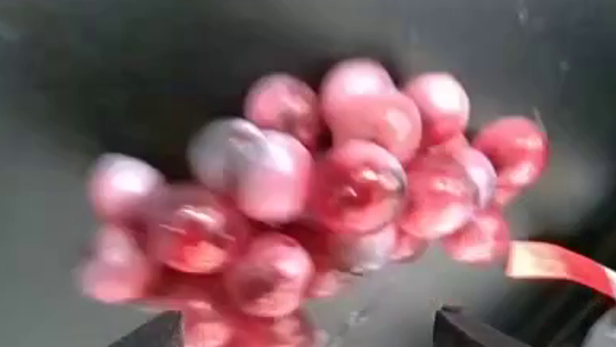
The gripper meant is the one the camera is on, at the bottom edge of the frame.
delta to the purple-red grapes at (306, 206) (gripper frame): Left 0.3 centimeters, up 2.4 centimeters, forward 1.7 centimeters.
